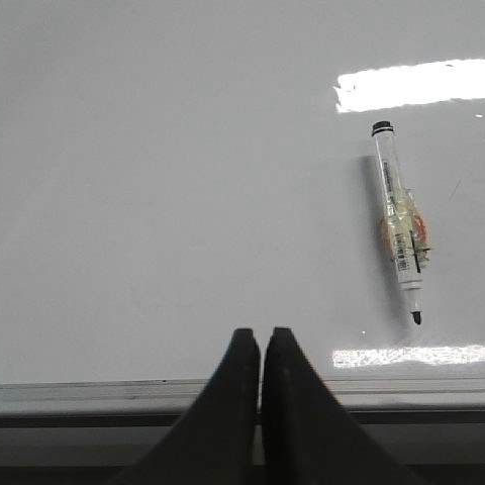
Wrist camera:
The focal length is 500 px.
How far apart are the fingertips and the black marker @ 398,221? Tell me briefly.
Something like 227 mm.
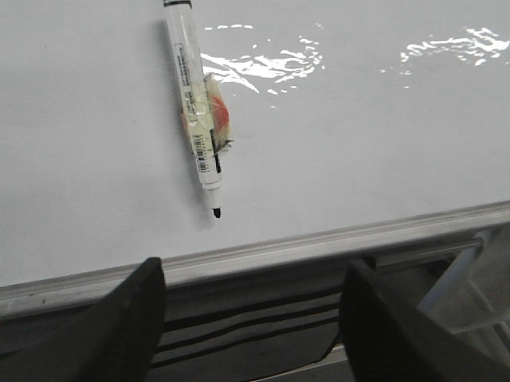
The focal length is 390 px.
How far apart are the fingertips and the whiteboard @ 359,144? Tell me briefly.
Something like 193 mm.
